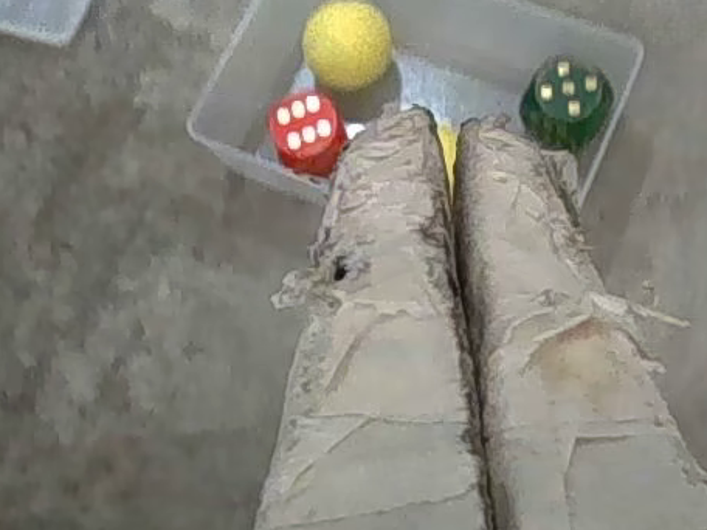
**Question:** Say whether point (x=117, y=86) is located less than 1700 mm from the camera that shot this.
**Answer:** yes

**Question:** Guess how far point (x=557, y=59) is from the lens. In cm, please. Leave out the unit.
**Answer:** 69.8

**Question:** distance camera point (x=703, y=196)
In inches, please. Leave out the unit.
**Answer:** 28.1

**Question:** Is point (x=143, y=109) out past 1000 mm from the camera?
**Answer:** no

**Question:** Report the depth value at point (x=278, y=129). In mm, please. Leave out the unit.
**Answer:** 710

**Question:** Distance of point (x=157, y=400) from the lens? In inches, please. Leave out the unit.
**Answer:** 28.3

